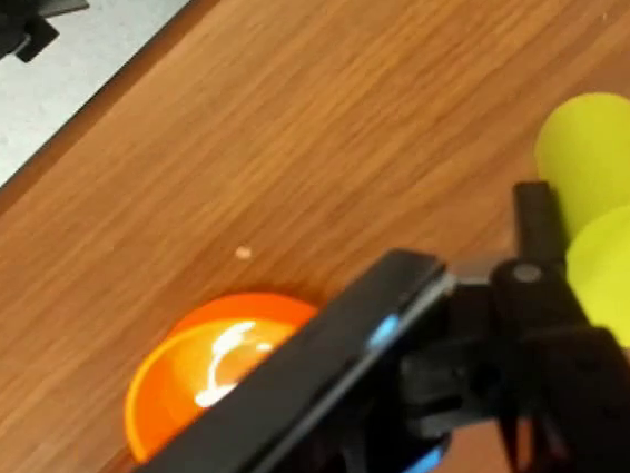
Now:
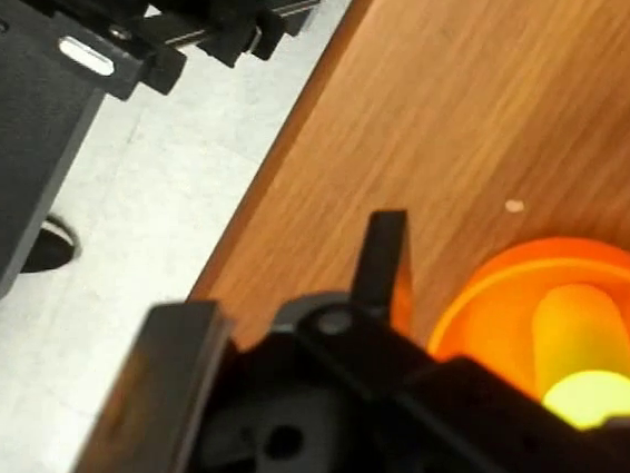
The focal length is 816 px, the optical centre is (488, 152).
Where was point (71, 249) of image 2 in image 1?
out of view
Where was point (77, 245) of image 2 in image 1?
out of view
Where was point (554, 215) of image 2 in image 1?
[275, 267]
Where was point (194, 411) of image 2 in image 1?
on the gripper
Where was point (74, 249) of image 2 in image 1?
out of view
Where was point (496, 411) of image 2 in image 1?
on the gripper
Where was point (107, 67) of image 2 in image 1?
out of view
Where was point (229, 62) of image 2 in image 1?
out of view
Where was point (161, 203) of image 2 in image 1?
out of view
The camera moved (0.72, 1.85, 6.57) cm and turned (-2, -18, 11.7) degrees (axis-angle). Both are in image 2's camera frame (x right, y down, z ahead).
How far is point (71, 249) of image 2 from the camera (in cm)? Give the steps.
Match in image 1: out of view, so can't triangulate
Estimated depth ≈ 118.6 cm
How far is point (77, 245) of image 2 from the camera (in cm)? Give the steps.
Match in image 1: out of view, so can't triangulate
Estimated depth ≈ 119.6 cm
